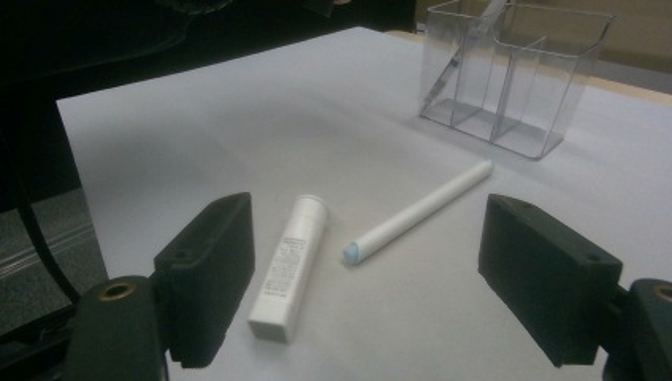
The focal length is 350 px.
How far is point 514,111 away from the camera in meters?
0.28

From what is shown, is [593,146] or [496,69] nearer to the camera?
[496,69]

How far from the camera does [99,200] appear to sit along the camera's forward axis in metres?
0.27

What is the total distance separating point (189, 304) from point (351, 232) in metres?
0.17

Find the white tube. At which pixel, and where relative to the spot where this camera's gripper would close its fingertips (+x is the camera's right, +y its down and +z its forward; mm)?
[289, 265], offset (-34, 34, 72)

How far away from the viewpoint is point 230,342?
175 millimetres

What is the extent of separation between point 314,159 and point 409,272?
140mm

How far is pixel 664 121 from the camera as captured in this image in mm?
330

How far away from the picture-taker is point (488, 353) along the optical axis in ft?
0.54

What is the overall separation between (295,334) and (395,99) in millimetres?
296

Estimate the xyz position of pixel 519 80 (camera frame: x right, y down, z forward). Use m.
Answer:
(0.142, -0.085, 0.265)

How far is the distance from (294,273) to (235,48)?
1.26 metres

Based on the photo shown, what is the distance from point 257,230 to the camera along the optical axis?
0.24 meters

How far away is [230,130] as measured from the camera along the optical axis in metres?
0.35

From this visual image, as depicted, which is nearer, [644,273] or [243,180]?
[644,273]

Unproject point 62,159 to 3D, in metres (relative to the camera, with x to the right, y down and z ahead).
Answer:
(-0.927, -0.105, 1.161)

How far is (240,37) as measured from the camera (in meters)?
1.25

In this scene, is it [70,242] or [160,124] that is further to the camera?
[70,242]
